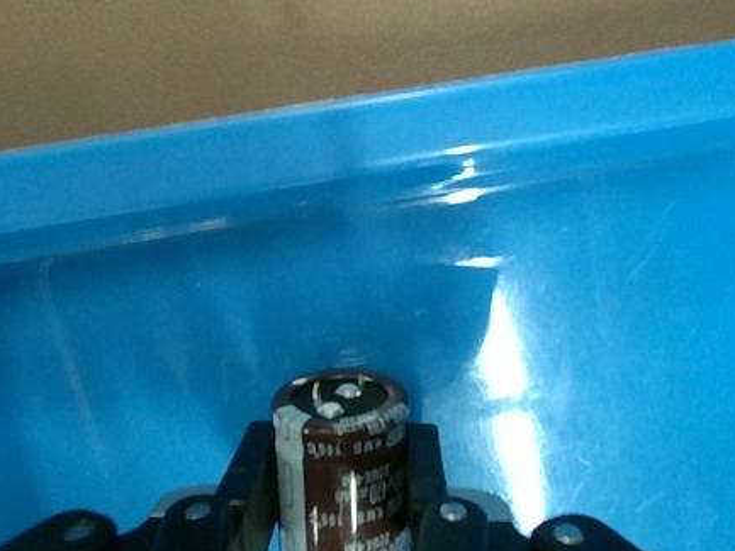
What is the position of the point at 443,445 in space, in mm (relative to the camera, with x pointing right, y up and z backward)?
(19, -43, -168)

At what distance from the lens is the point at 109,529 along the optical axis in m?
0.115

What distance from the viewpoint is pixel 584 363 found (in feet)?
0.536

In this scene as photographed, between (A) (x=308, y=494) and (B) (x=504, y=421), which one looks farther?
(B) (x=504, y=421)

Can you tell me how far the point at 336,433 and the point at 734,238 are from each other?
0.106m

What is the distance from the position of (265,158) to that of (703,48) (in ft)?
0.270

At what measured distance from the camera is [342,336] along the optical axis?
159 millimetres

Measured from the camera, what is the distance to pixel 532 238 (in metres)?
0.155

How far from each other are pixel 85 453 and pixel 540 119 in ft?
0.434

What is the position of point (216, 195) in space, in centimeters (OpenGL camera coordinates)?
(-2.7, 1.5, -11.9)

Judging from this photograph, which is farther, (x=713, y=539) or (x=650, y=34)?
(x=713, y=539)

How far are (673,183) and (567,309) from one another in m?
0.039

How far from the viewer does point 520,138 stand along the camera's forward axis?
0.119 meters

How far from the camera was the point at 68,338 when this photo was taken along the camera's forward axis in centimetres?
15.6

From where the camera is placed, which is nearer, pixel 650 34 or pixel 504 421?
pixel 650 34

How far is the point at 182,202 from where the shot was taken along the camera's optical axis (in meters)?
0.119

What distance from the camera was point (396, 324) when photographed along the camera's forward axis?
0.521 feet

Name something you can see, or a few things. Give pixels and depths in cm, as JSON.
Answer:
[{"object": "brown capacitor", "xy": [340, 487], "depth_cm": 13.4}]
